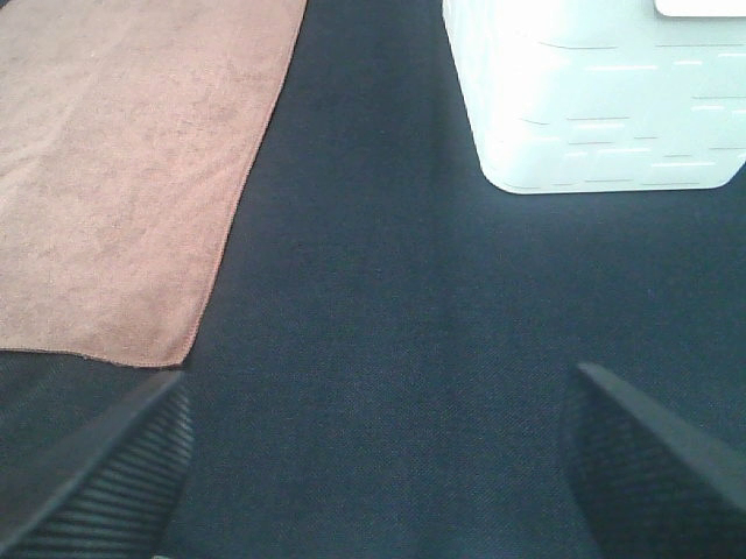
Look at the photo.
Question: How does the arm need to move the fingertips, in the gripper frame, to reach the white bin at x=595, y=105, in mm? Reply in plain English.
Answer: Relative to the gripper's fingertips, the white bin at x=595, y=105 is positioned 150 mm to the right, 30 mm up and 288 mm forward.

